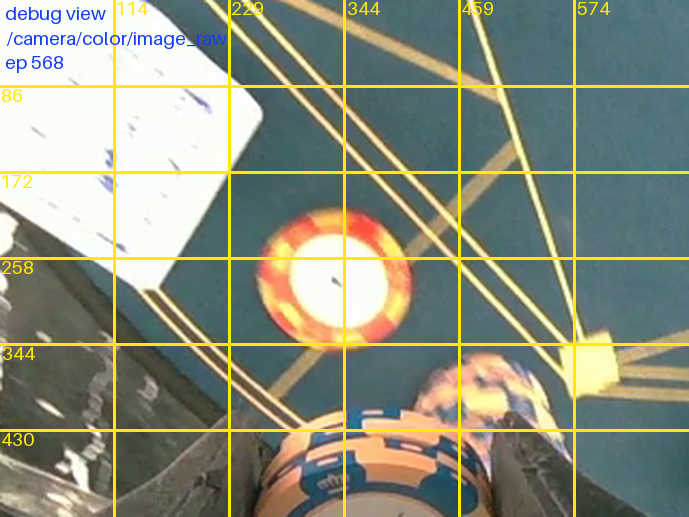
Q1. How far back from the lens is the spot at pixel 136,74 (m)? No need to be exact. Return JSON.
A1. {"result_m": 0.23}

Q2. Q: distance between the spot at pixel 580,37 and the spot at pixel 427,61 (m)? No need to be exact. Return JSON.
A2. {"result_m": 0.04}

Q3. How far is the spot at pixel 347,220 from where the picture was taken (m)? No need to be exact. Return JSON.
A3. {"result_m": 0.24}

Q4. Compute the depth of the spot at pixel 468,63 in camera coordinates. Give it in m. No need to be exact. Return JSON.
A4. {"result_m": 0.23}

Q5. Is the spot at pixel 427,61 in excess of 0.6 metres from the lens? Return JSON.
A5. {"result": false}

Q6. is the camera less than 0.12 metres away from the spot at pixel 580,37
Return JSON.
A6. {"result": false}

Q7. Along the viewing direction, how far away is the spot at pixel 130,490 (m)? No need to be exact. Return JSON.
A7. {"result_m": 0.29}

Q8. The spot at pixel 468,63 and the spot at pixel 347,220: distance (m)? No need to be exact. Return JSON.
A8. {"result_m": 0.05}

